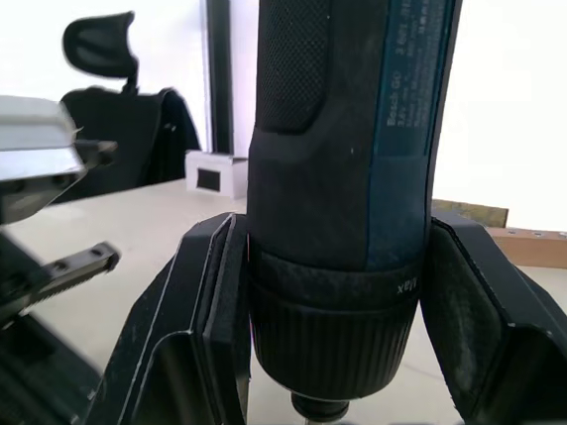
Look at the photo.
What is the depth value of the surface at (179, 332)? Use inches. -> Roughly 2.3 inches.
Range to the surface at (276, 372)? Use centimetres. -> Around 8.6 centimetres.
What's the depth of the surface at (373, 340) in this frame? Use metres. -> About 0.076 metres from the camera.
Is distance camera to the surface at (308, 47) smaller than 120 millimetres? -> Yes.
